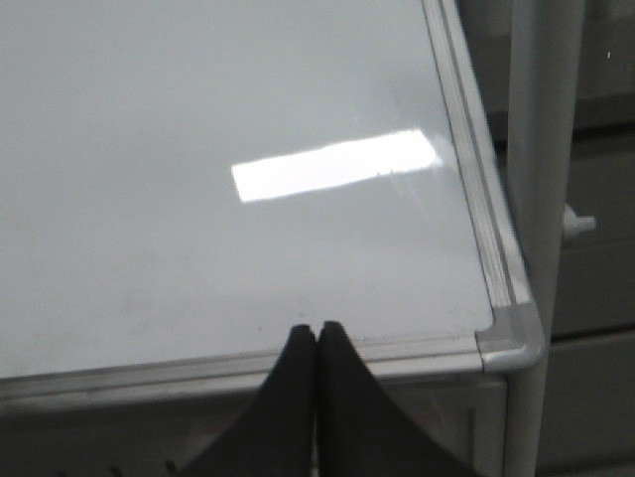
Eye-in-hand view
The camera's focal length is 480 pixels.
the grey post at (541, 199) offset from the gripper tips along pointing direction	4.9 in.
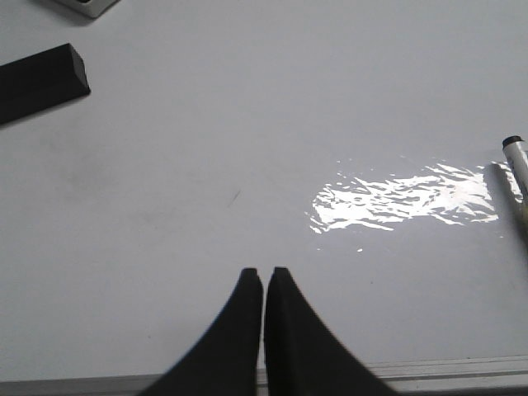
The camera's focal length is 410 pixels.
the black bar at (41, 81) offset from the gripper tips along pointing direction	12.2 in.
